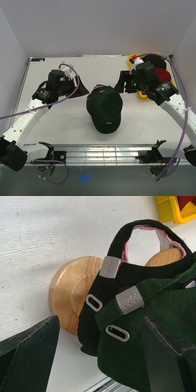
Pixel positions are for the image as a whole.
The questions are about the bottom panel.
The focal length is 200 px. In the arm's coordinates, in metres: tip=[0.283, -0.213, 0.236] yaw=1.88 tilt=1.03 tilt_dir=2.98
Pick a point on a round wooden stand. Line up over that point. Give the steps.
Round wooden stand: at (66, 294)
Spot straight below the gripper: (25, 306)
Error right in the picture ≈ 0.062 m
Error up in the picture ≈ 0.021 m
Picture right, in the arm's axes = (cos(yaw), sin(yaw)) = (cos(1.88), sin(1.88)) = (-0.304, 0.953)
Picture up, in the arm's axes = (-sin(yaw), cos(yaw)) = (-0.953, -0.304)
Move = error right * picture right + error up * picture up = 0.062 * (-0.304, 0.953) + 0.021 * (-0.953, -0.304) = (-0.039, 0.053) m
Goal = tip + move = (0.283, -0.213) + (-0.039, 0.053) = (0.244, -0.160) m
Distance to move = sqrt((-0.039)^2 + 0.053^2) = 0.066 m
Lined up before moving (within 0.02 m)? 0.066 >= 0.02, so no
